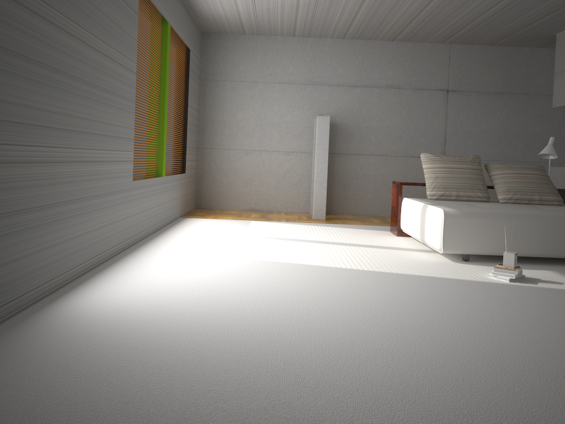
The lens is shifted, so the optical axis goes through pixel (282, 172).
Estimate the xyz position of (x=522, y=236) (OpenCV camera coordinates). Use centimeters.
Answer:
(237, 63, 482)

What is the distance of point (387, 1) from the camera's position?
660cm

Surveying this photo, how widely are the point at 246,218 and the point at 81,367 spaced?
5.55 metres

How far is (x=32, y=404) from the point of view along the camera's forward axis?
1.81 metres

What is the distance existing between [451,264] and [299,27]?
4916 millimetres

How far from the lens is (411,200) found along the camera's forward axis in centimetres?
600

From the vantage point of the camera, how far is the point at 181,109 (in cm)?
825

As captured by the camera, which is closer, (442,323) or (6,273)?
(6,273)

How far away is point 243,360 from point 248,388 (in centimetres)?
29

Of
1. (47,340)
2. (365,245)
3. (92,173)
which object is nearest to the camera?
(47,340)

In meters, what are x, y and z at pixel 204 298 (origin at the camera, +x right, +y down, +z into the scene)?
(-0.51, 0.84, 3.24)

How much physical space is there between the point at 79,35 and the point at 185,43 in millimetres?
3910

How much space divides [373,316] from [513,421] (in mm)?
1232

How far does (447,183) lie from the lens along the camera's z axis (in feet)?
20.0

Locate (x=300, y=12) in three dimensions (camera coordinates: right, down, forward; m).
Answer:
(0.28, -2.39, 7.26)

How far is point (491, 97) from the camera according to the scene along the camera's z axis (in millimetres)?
8771

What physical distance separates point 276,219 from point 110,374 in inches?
222

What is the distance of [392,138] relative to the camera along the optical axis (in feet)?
28.8

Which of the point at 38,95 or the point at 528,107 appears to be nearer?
the point at 38,95

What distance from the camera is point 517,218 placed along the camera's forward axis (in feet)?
15.8

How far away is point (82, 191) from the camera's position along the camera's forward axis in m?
3.64

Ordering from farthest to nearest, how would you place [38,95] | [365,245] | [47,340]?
[365,245], [38,95], [47,340]

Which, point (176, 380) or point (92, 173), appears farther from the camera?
point (92, 173)
